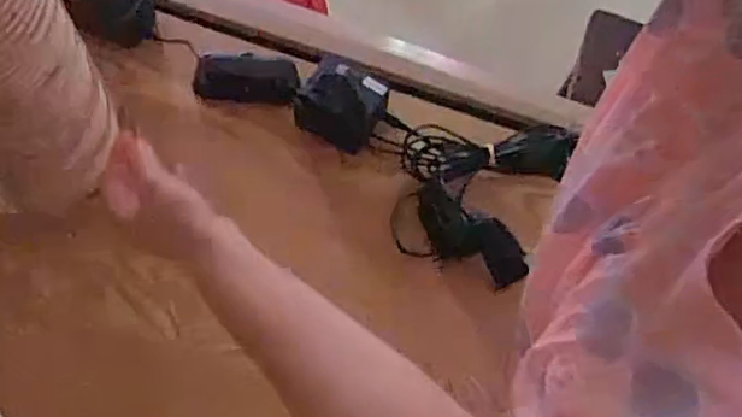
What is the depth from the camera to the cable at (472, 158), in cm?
73.8
